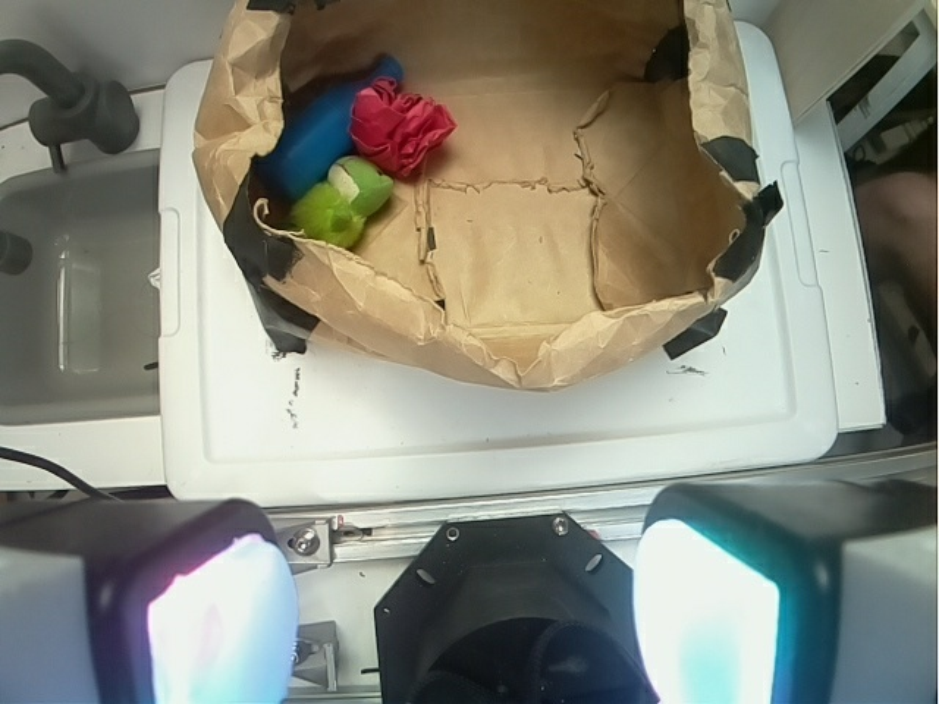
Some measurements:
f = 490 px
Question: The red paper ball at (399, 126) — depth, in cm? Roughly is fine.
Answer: 26cm

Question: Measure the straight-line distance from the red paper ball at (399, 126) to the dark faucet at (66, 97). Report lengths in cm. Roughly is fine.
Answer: 22cm

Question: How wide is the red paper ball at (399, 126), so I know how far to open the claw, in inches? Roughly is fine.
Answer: 2in

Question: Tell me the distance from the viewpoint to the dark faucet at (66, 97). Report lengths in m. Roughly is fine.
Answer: 0.28m

